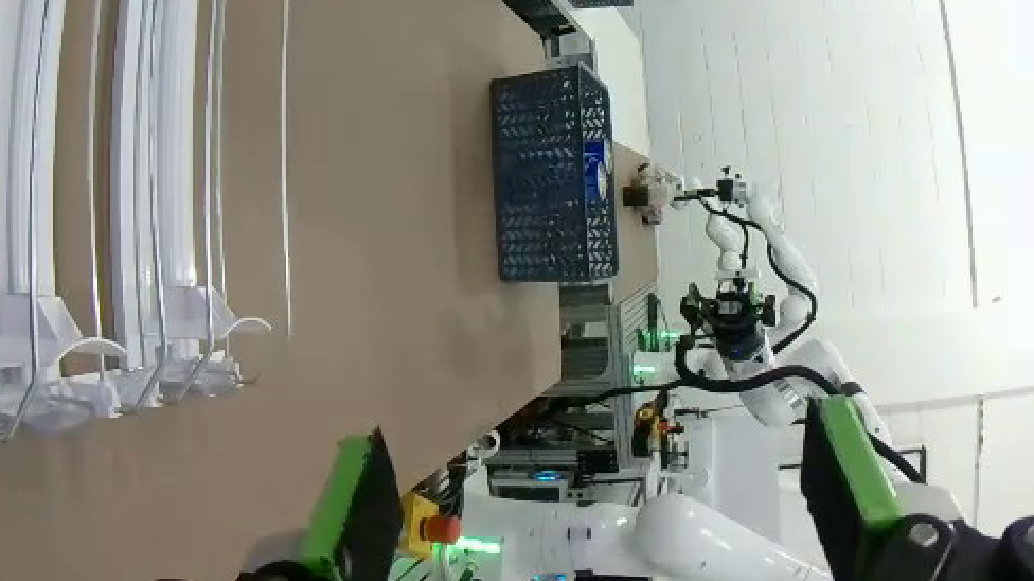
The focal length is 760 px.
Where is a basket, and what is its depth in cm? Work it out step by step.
Position in the image: (549, 115)
Opposite edges: (547, 70), (559, 280)
Apparent size = sqrt((559 - 547)^2 + (280 - 70)^2) = 210 px
Actual size: about 27.0 cm
Distance = focal length * actual size / apparent size = 760 * 27.0 / 210 = 97.7 cm
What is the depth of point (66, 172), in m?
0.34
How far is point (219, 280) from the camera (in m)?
0.46
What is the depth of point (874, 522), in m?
0.10
